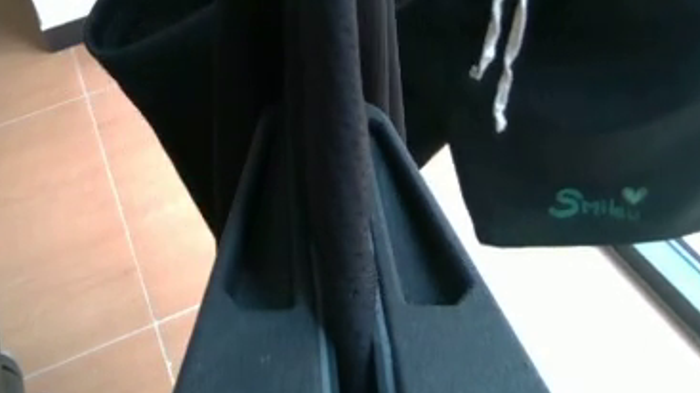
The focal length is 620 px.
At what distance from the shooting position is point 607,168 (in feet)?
1.958

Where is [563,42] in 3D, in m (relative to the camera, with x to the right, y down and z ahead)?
(0.170, -0.124, 0.513)

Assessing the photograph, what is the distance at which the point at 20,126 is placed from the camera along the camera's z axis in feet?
5.182

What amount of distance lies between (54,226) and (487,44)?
1.211m

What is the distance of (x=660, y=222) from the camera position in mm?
641

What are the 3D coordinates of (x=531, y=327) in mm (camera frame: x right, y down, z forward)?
(340, 247, 1256)

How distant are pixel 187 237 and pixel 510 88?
98.3cm

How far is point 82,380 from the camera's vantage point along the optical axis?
1190 millimetres

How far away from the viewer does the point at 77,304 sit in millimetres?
1280

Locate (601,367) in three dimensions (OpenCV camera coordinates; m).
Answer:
(0.450, 0.307, 1.210)

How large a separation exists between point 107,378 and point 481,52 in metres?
1.009

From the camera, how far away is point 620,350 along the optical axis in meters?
1.229

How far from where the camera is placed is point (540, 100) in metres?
0.553

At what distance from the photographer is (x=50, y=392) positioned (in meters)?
1.176

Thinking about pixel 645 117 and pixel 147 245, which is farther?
pixel 147 245

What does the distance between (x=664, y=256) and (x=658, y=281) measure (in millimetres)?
52

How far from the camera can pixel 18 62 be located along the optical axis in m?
1.741

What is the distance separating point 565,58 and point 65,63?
5.260 feet

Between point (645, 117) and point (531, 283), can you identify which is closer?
point (645, 117)

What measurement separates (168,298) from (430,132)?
84.5cm
